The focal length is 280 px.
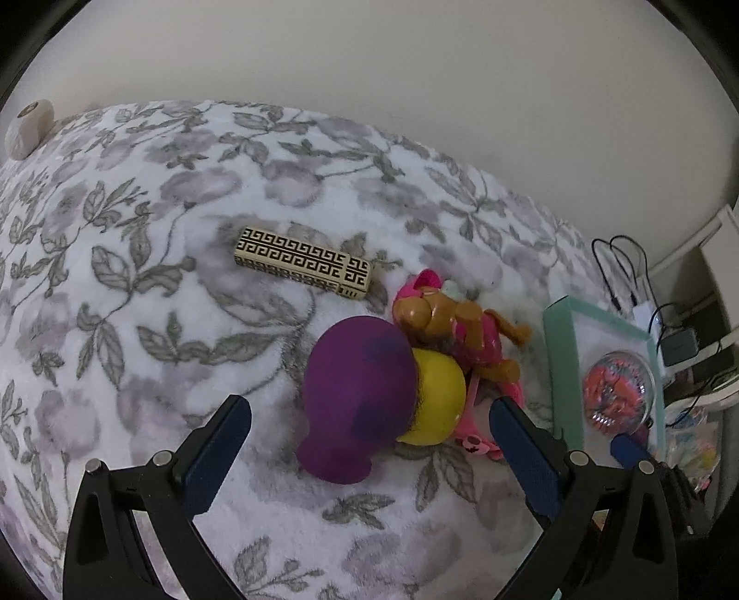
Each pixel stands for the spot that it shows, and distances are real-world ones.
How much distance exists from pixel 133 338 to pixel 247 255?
84mm

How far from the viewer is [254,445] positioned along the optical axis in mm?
121

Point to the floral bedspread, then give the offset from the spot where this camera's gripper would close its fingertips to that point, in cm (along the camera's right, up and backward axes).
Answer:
(139, 231), offset (-15.9, 9.4, -1.3)

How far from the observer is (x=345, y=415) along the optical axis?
0.314 feet

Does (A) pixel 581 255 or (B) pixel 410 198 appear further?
(A) pixel 581 255

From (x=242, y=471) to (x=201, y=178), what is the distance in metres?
0.205

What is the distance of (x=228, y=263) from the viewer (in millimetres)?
154

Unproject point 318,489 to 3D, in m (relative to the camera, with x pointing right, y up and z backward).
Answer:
(-0.024, -0.085, -0.120)

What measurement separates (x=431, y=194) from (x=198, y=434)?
240 millimetres

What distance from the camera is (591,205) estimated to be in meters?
0.306

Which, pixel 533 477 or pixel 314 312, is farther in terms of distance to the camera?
pixel 314 312

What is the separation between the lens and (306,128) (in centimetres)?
23.0

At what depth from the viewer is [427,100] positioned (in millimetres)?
244

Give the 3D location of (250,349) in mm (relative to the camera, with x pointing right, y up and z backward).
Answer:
(-62, -17, -139)

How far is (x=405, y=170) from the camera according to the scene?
236 mm

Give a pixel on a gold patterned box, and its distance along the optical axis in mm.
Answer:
(303,268), 151 mm

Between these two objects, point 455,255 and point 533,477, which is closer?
point 533,477

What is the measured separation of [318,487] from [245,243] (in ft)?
0.446

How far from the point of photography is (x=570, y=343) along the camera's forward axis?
0.562 ft
